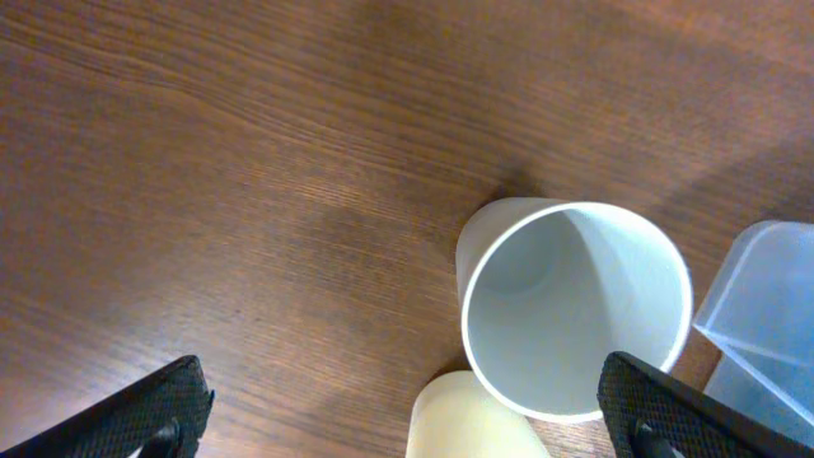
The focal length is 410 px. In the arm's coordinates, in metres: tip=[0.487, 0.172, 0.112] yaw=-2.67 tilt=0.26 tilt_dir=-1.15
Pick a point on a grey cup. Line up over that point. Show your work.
Grey cup: pixel (574, 305)
Where the gripper would land: (404, 247)
Gap right in the picture ~ 0.079 m
Gap up in the picture ~ -0.020 m
Picture right, in the arm's axes = (cos(yaw), sin(yaw)) = (cos(-2.67), sin(-2.67)) = (-0.891, -0.454)
Picture up, in the arm's axes = (-sin(yaw), cos(yaw)) = (0.454, -0.891)
Move = gap right * picture right + gap up * picture up = 0.079 * (-0.891, -0.454) + (-0.020) * (0.454, -0.891) = (-0.079, -0.018) m
New position = tip + move = (0.487, 0.172) + (-0.079, -0.018) = (0.408, 0.154) m
Length of the move = sqrt((-0.079)**2 + (-0.018)**2) = 0.081 m
Lined up to begin with (within 0.02 m)? 0.081 >= 0.02, so no
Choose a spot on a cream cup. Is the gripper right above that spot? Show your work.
Cream cup: pixel (471, 420)
Where the gripper would land: (404, 247)
Gap right in the picture ~ 0.029 m
Gap up in the picture ~ -0.066 m
Picture right, in the arm's axes = (cos(yaw), sin(yaw)) = (cos(-2.67), sin(-2.67)) = (-0.891, -0.454)
Picture up, in the arm's axes = (-sin(yaw), cos(yaw)) = (0.454, -0.891)
Move = gap right * picture right + gap up * picture up = 0.029 * (-0.891, -0.454) + (-0.066) * (0.454, -0.891) = (-0.056, 0.046) m
New position = tip + move = (0.487, 0.172) + (-0.056, 0.046) = (0.431, 0.218) m
Length of the move = sqrt((-0.056)**2 + 0.046**2) = 0.072 m
Lined up (within 0.02 m)? 0.072 >= 0.02, so no
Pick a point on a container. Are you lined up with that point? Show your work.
Container: pixel (763, 317)
Where the gripper would land: (404, 247)
Gap right in the picture ~ 0.184 m
Gap up in the picture ~ -0.032 m
Picture right, in the arm's axes = (cos(yaw), sin(yaw)) = (cos(-2.67), sin(-2.67)) = (-0.891, -0.454)
Picture up, in the arm's axes = (-sin(yaw), cos(yaw)) = (0.454, -0.891)
Move = gap right * picture right + gap up * picture up = 0.184 * (-0.891, -0.454) + (-0.032) * (0.454, -0.891) = (-0.178, -0.055) m
New position = tip + move = (0.487, 0.172) + (-0.178, -0.055) = (0.309, 0.117) m
Length of the move = sqrt((-0.178)**2 + (-0.055)**2) = 0.186 m
Lined up (within 0.02 m)? 0.186 >= 0.02, so no
